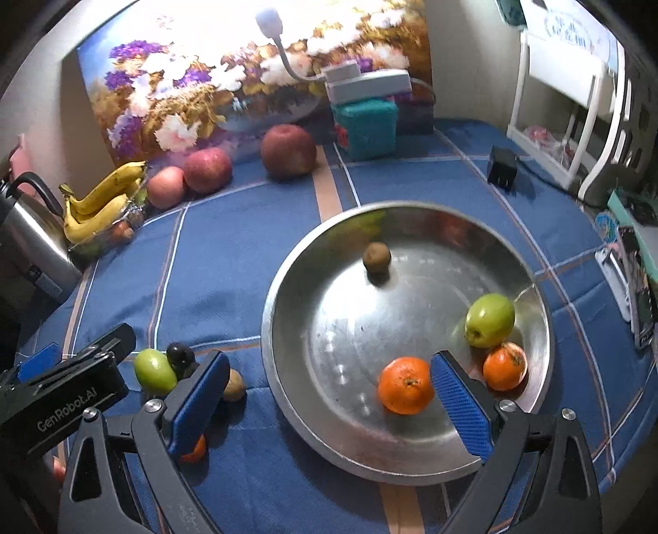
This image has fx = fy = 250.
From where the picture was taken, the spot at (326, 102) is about 32.4 cm away.
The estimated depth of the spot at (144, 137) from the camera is 29.4 cm.
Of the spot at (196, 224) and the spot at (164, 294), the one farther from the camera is the spot at (196, 224).
